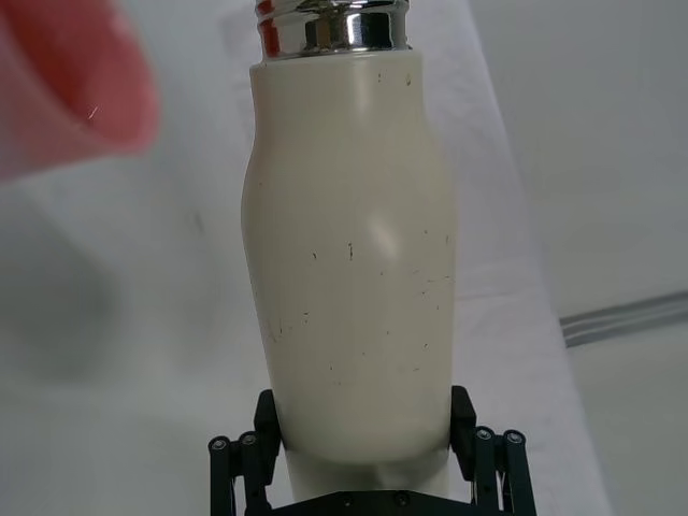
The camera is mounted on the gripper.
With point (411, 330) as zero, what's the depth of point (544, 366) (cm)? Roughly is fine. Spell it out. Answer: Forty centimetres
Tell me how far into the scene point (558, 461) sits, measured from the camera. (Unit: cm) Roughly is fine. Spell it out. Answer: Fifty-two centimetres
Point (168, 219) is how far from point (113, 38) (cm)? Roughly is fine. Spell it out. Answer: Seventeen centimetres
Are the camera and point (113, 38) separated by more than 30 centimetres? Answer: No
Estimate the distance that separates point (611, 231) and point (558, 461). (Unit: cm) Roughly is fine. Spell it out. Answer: Thirty-eight centimetres
